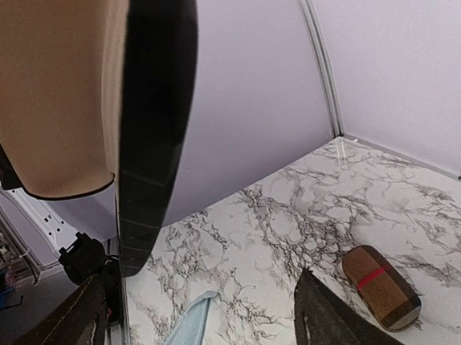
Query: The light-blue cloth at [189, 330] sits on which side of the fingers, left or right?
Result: My answer: left.
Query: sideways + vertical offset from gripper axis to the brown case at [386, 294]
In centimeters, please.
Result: It's 24.6 centimeters right and 19.7 centimeters down in the gripper's frame.
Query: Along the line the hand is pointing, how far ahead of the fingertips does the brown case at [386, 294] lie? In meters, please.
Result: The brown case at [386, 294] is 0.099 meters ahead.
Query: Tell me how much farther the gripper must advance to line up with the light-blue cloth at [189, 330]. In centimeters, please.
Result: About 15.5 centimeters.
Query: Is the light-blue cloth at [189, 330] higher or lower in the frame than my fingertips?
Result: In the frame, the light-blue cloth at [189, 330] appears lower than the fingertips.
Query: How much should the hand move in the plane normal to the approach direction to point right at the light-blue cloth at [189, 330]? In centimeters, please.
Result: Move 1.4 centimeters left and 33.5 centimeters down.
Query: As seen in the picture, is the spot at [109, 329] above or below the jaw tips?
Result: The spot at [109, 329] appears below the jaw tips in the picture.
